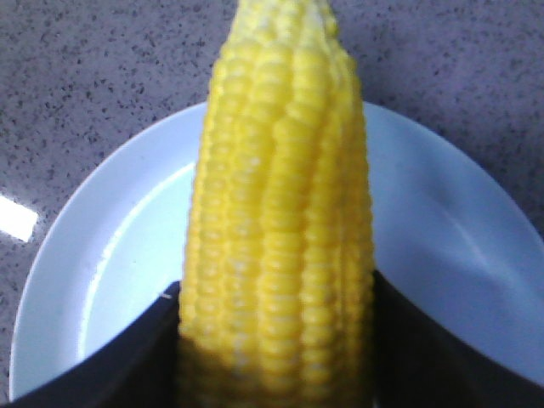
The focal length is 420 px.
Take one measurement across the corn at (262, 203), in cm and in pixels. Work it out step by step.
True size ≈ 4.3 cm
Edges: (192, 202), (369, 205)
Size in the image = √((369 - 192)² + (205 - 202)²) = 177 px
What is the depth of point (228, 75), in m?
0.098
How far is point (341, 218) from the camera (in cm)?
9.3
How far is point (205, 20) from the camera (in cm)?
18.9
